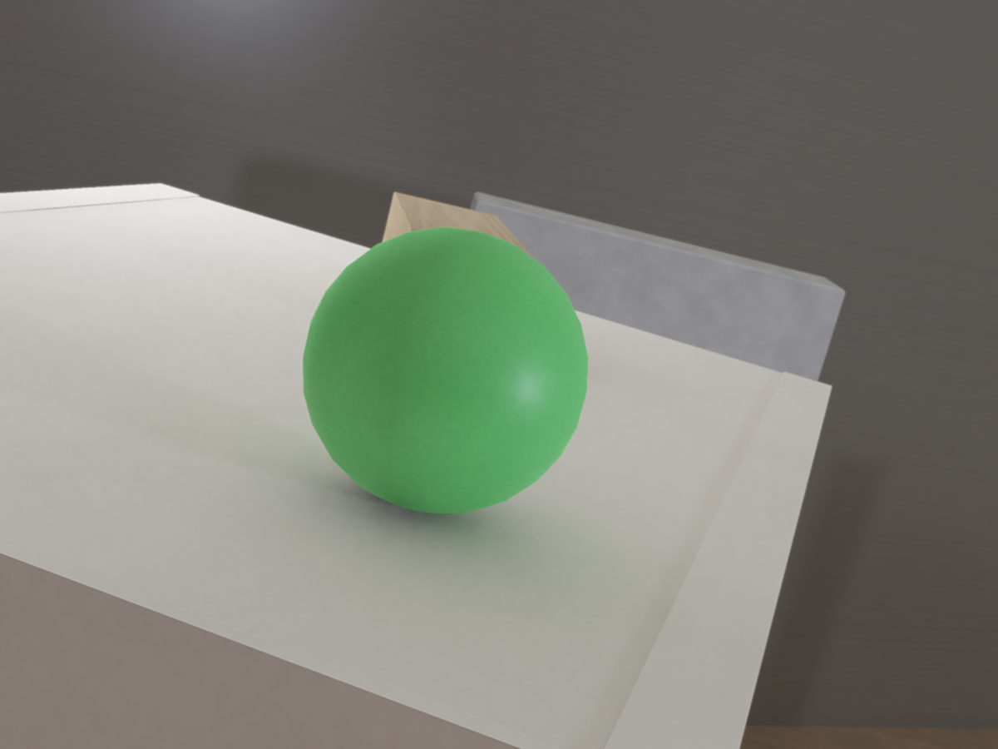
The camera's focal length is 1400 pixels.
In terms of distance to the camera, which is greater: the ball located at 445,370 or the spot at pixel 590,746?
1) the ball located at 445,370
2) the spot at pixel 590,746
1
In terms of distance to the camera, which is greater: the spot at pixel 509,412 or the spot at pixel 613,46?
1) the spot at pixel 509,412
2) the spot at pixel 613,46
2
In terms of distance to the camera, which is greater: the spot at pixel 580,362 or the spot at pixel 823,411?
1) the spot at pixel 823,411
2) the spot at pixel 580,362
1
In terms of distance to the camera, which is greater: the spot at pixel 125,639 or the spot at pixel 871,300?
1) the spot at pixel 125,639
2) the spot at pixel 871,300
2
